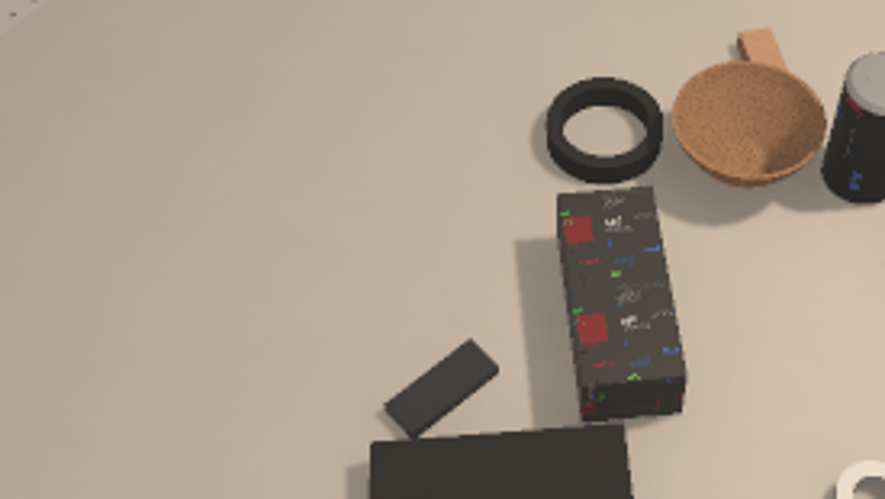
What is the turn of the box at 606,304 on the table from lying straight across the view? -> Around 87°.
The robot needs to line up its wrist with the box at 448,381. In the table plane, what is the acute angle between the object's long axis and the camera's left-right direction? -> Around 40°.
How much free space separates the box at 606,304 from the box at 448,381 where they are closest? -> Around 2.3 inches.
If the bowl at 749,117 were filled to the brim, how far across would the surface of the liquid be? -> Around 4.7 inches.
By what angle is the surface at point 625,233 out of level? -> Around 0°.
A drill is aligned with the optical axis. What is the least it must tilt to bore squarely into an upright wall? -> Around 55°.
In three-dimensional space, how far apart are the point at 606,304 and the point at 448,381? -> Around 5.2 inches.
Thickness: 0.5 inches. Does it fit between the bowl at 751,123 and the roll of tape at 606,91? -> Yes.
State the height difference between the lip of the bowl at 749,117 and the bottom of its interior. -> Around 2.3 inches.
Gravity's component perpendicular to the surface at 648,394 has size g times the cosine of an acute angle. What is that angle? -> Around 88°.
